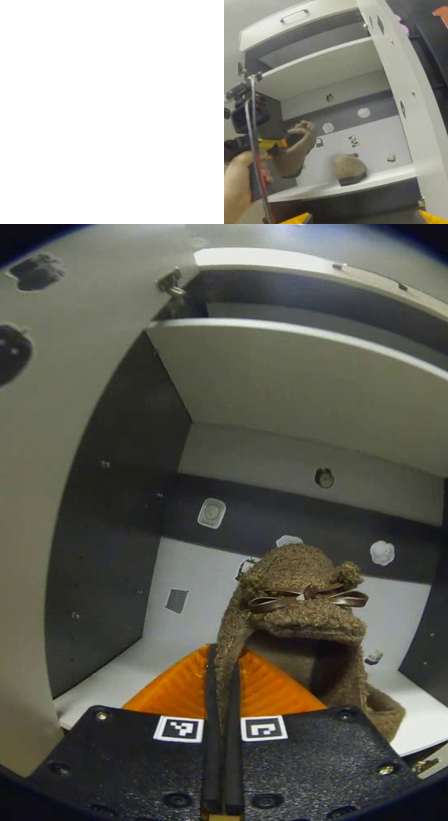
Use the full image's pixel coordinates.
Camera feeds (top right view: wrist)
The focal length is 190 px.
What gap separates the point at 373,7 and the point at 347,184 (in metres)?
0.460

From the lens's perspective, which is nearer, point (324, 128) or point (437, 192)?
point (437, 192)

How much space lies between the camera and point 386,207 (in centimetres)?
63.4

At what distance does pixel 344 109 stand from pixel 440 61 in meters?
0.527

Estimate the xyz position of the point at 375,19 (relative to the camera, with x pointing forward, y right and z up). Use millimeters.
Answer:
(339, 70, 215)

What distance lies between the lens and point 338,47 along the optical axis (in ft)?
1.898

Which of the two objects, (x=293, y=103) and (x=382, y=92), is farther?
(x=293, y=103)

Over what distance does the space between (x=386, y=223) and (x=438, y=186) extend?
0.418 m

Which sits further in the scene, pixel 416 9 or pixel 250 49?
pixel 416 9

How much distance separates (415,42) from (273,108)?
0.765 m

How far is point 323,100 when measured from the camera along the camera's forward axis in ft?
2.730

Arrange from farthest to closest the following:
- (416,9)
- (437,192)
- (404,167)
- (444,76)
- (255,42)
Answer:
(416,9) → (444,76) → (255,42) → (404,167) → (437,192)

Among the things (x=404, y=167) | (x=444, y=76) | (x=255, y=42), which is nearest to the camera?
(x=404, y=167)

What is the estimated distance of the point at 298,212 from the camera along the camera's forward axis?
0.663 metres

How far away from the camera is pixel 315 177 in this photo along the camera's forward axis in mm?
760

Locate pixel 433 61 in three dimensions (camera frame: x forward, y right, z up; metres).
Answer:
(0.791, 0.453, 0.289)

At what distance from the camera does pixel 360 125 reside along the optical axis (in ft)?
2.483

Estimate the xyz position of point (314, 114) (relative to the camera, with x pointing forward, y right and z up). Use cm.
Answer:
(82.8, -9.3, -1.3)

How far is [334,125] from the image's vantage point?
0.791 meters

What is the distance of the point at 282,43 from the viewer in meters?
0.712

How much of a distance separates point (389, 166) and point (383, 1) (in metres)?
0.629

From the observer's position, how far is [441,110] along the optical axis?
0.743 metres

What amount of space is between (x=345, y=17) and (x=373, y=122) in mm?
480
